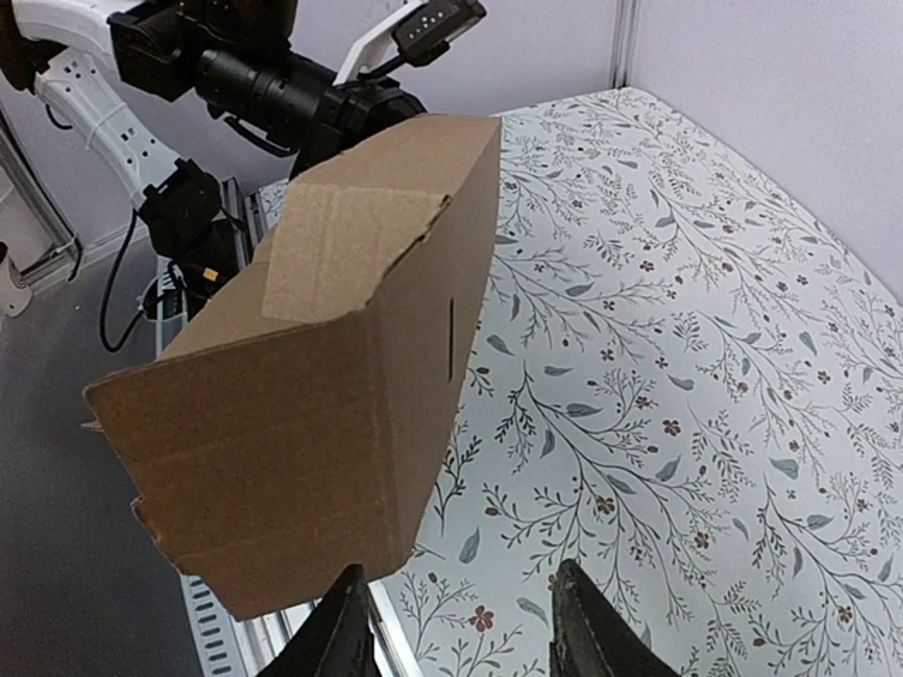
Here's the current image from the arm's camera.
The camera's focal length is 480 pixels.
[request] What translation, sideways and vertical only, points the jaws at the cardboard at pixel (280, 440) (cm)? Answer in JSON. Count left and up as positive.
[reply] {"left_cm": 3.2, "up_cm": 3.7}
